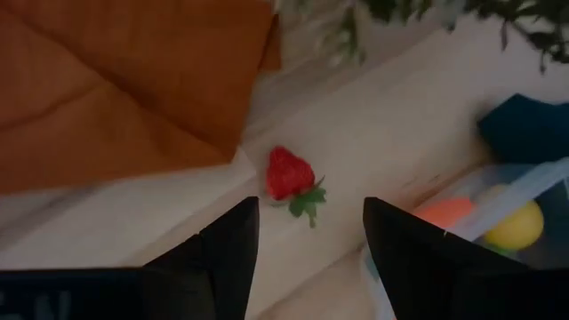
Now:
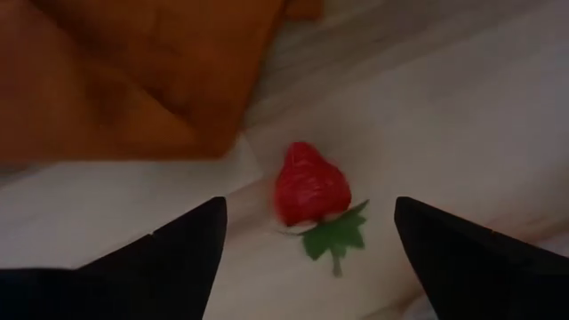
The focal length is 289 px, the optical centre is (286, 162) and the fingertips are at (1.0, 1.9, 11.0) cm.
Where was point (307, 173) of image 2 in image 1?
[285, 165]
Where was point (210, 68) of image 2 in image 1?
[216, 109]
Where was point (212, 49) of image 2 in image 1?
[216, 96]
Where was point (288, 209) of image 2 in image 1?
[276, 189]
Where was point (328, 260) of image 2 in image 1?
[306, 217]
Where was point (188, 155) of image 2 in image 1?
[212, 163]
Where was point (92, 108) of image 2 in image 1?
[155, 143]
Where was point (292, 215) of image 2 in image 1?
[279, 193]
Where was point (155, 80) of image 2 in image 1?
[183, 120]
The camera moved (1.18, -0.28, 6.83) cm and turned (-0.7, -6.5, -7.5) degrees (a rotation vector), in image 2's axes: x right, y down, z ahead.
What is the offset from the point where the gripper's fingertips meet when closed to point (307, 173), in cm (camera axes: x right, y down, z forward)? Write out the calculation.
Same point in image 1: (285, 165)
Lens distortion: small
With the camera's turn undone = (285, 165) rotated by (0.7, 6.5, 7.5) degrees = (318, 163)
Shift in x = 318 - 307 = 11 px
Pixels from centre = 318 - 286 = 32 px
Depth = (focal length * move right - pixels from centre * move ahead) / shift = (289 * 1.18 - 32 * 6.83) / 11 = (341.02 - 218.56) / 11 = 122.46 / 11 = 11.1 cm
Right of the camera = (x - centre x) * depth / focal length = (307 - 286) * 11.1 / 289 = 0.8 cm
Down from the camera = (y - centre y) * depth / focal length = (173 - 162) * 11.1 / 289 = 0.4 cm
From the fingertips = (right, down, depth) - fingertips = (0.8, 0.4, 11.1) - (1.0, 1.9, 11.0) = (-0.2, -1.5, 0.1) cm
Between the fingers? maybe
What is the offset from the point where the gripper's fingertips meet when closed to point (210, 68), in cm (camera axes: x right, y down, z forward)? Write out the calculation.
Same point in image 1: (216, 109)
Lens distortion: small
With the camera's turn undone = (216, 109) rotated by (0.7, 6.5, 7.5) degrees = (257, 100)
Shift in x = 257 - 210 = 47 px
Pixels from centre = 257 - 286 = -29 px
Depth = (focal length * move right - pixels from centre * move ahead) / shift = (289 * 1.18 - (-29) * 6.83) / 47 = (341.02 - (-198.07)) / 47 = 539.09 / 47 = 11.5 cm
Right of the camera = (x - centre x) * depth / focal length = (210 - 286) * 11.5 / 289 = -3.0 cm
Down from the camera = (y - centre y) * depth / focal length = (68 - 162) * 11.5 / 289 = -3.7 cm
From the fingertips = (right, down, depth) - fingertips = (-3.0, -3.7, 11.5) - (1.0, 1.9, 11.0) = (-4.0, -5.6, 0.5) cm
Between the fingers? no
